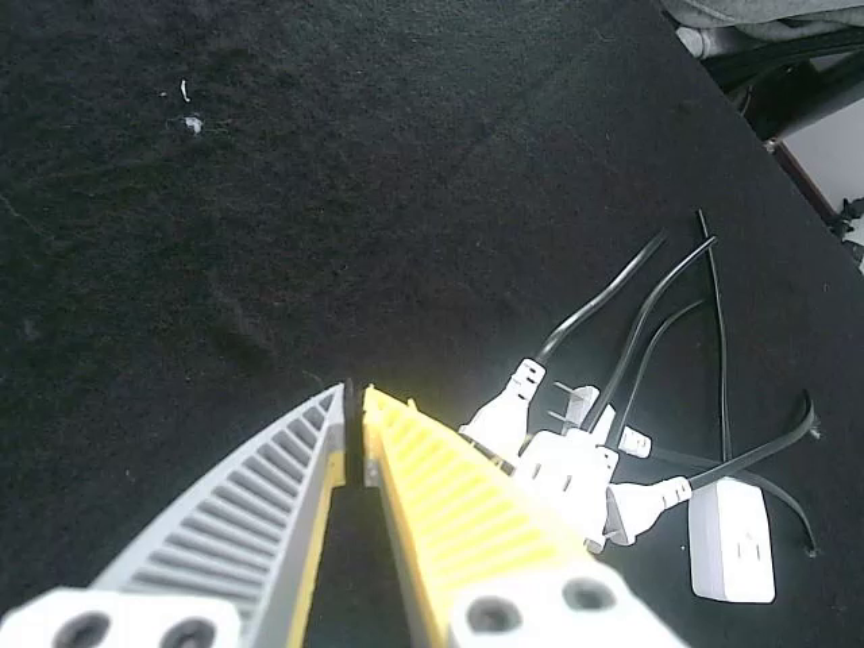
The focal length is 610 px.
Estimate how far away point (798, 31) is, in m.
0.412
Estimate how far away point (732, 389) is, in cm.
29.5
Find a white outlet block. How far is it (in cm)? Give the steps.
Pixel: (732, 539)
Edges: (726, 477), (734, 602)
Size in pixels = √((734 - 726)² + (602 - 477)²) = 125 px
Physical size ≈ 4.8 cm
Depth = focal length · physical size / size in pixels = 610 · 4.8 / 125 = 23.4 cm
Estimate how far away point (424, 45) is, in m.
0.261
